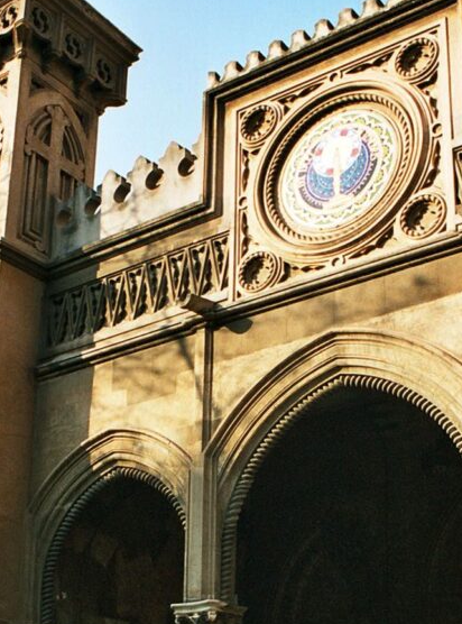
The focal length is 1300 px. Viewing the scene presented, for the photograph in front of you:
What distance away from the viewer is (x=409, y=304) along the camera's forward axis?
11.4m

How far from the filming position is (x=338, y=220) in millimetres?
12310

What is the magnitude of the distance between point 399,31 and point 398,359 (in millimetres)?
3388

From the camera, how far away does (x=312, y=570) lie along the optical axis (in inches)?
597

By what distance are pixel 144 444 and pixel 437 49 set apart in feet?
15.8

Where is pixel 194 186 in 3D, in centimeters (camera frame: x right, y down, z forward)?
(-39, -133, 1396)

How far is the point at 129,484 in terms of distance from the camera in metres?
14.3

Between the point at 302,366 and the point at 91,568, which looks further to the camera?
the point at 91,568

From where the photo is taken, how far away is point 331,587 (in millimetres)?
14944

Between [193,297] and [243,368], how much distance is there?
0.85 m

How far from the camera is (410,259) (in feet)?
37.6

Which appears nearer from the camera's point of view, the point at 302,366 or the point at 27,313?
the point at 302,366

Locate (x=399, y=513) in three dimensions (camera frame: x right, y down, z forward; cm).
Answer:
(188, 224, 1439)

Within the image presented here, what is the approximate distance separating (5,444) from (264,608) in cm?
376

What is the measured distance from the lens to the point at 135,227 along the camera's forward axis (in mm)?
14175

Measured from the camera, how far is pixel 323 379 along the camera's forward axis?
11889 millimetres

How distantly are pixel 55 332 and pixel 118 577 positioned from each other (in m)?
2.85

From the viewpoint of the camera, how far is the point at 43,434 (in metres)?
14.3

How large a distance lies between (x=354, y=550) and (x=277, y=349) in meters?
3.60

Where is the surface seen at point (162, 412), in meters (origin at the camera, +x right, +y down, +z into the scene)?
(-0.69, 1.01, 13.06)
